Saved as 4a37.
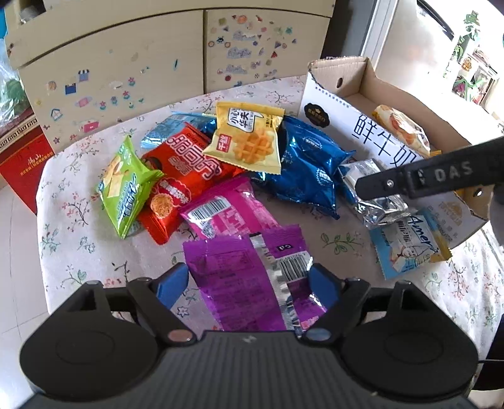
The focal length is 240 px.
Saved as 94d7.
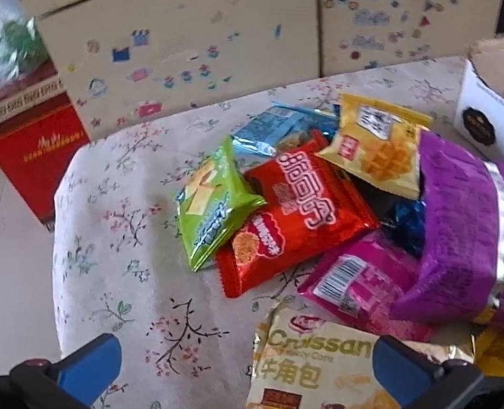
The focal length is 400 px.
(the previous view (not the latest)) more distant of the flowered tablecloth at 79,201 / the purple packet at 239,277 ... flowered tablecloth
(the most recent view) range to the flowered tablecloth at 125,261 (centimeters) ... 27.9
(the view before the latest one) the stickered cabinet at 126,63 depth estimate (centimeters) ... 23.7
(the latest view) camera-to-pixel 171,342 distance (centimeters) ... 23.1
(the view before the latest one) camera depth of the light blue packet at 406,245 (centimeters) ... 19.0
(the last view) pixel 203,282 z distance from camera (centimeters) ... 26.2
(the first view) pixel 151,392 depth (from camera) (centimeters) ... 3.6
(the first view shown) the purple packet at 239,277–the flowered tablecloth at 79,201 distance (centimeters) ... 20.8
